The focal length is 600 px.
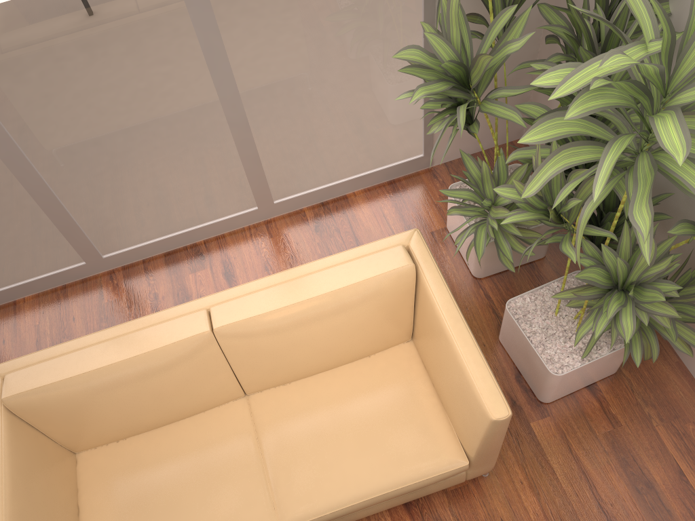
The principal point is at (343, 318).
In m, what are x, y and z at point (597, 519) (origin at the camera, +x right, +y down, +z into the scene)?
(1.06, 0.84, 2.51)

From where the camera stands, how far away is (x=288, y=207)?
3.53 m

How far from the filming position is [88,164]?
288cm

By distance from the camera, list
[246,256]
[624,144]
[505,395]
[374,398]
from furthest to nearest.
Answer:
[246,256]
[505,395]
[374,398]
[624,144]

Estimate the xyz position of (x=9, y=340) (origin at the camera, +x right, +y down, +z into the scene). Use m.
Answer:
(-1.86, 0.12, 3.33)

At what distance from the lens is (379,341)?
2500 millimetres

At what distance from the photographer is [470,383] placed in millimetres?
2055

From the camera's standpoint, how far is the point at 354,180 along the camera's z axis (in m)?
3.50

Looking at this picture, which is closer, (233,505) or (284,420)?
(233,505)

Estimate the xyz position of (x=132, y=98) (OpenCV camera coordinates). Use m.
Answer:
(-0.94, -0.98, 2.67)

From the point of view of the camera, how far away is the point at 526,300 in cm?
275

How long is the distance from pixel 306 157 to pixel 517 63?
4.03 feet

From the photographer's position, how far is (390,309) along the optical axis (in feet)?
7.81

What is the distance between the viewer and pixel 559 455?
8.73ft

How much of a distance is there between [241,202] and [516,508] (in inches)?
84.1

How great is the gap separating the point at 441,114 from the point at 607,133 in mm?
1086

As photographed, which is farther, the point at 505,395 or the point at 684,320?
the point at 505,395

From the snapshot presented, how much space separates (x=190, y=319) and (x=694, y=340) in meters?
1.93

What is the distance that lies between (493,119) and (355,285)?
1797mm

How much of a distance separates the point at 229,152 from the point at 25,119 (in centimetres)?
93

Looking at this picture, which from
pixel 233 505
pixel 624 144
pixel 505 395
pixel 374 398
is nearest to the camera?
pixel 624 144

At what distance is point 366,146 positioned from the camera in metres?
3.33
